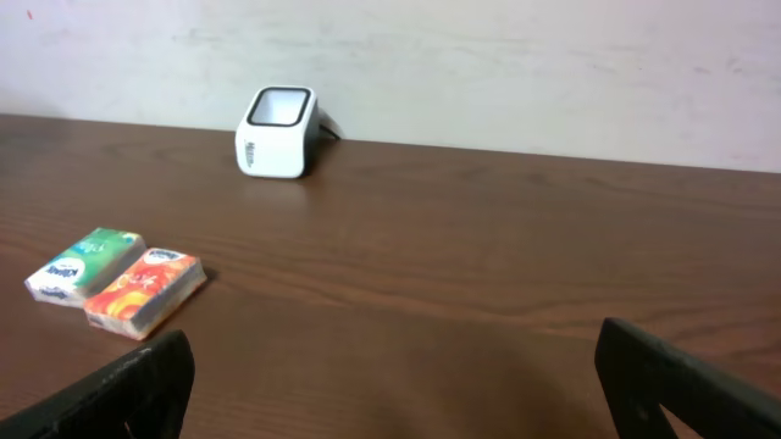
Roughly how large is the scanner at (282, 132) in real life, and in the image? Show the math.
Real span ≈ 10.1 cm
Edges: (236, 132), (317, 132)
Apparent span = 317 - 236 = 81 px
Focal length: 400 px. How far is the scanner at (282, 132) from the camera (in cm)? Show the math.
Distance from the camera = focal length * real span / apparent span = 400 * 10.1 / 81 = 49.9 cm
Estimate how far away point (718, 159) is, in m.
0.54
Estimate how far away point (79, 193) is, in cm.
47.3
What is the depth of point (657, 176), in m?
0.52
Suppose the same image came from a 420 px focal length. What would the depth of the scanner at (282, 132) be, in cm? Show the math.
Distance from the camera = focal length * real span / apparent span = 420 * 10.1 / 81 = 52.4 cm
